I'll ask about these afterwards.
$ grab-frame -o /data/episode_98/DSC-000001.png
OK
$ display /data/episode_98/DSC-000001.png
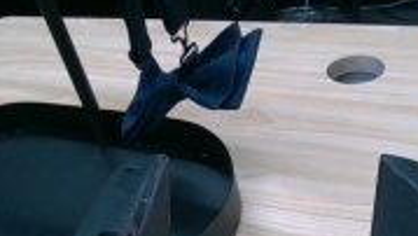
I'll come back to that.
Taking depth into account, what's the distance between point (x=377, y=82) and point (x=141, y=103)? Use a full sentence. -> The real-world distance between point (x=377, y=82) and point (x=141, y=103) is approximately 0.208 m.
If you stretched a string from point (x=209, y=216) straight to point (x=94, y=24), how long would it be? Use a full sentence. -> Point (x=209, y=216) and point (x=94, y=24) are 0.413 m apart.
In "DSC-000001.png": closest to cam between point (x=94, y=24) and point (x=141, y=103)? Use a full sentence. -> Looking at point (x=94, y=24) and point (x=141, y=103), the camera sits closer to point (x=141, y=103).
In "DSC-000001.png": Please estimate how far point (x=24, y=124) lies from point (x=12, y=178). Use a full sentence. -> The segment joining point (x=24, y=124) and point (x=12, y=178) has a length of 0.071 m.
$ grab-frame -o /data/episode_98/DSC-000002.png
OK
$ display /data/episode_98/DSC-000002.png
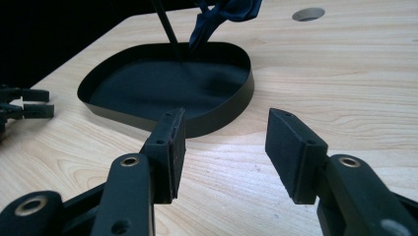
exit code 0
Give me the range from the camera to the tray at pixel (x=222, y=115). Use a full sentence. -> In this image, the depth of the tray at pixel (x=222, y=115) is roughly 0.224 m.
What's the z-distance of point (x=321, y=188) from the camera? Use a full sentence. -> The depth of point (x=321, y=188) is 0.072 m.
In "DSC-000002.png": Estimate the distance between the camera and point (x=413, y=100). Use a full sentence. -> The depth at point (x=413, y=100) is 0.190 m.
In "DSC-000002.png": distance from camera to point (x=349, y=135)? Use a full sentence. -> The estimated depth of point (x=349, y=135) from the camera is 0.185 m.
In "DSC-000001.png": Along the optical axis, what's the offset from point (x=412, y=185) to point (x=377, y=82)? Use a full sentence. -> Compared with point (x=412, y=185), point (x=377, y=82) is farther from the lens by 0.337 m.
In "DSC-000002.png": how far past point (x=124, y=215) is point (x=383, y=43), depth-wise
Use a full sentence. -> Depth-wise, point (x=383, y=43) exceeds point (x=124, y=215) by 0.204 m.
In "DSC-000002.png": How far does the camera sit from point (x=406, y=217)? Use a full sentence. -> The depth at point (x=406, y=217) is 0.048 m.
